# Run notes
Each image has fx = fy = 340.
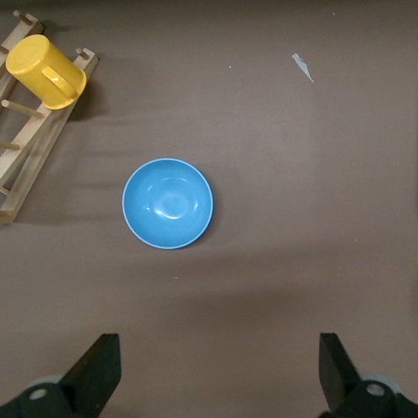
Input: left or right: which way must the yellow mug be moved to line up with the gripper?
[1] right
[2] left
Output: [1]
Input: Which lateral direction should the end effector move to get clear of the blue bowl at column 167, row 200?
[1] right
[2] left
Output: [1]
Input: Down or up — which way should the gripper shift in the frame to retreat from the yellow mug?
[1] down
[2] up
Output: [1]
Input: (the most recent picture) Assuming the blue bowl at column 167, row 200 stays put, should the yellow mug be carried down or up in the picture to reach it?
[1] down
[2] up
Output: [1]
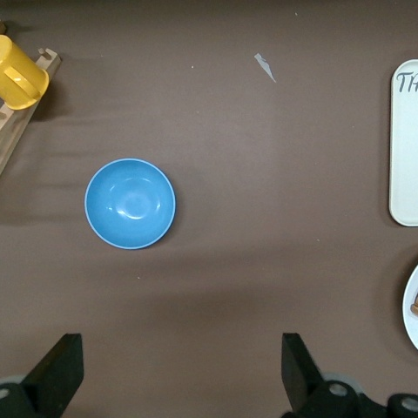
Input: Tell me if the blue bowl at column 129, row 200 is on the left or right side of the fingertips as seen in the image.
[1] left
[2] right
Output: [1]
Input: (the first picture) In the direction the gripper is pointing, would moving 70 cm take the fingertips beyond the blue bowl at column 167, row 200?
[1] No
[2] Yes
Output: [2]
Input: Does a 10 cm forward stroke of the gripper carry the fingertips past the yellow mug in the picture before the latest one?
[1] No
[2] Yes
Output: [1]
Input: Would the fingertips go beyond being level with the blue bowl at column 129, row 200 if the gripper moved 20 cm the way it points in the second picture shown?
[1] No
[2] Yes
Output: [1]
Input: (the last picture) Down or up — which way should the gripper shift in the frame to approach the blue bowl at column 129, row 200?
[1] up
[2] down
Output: [1]
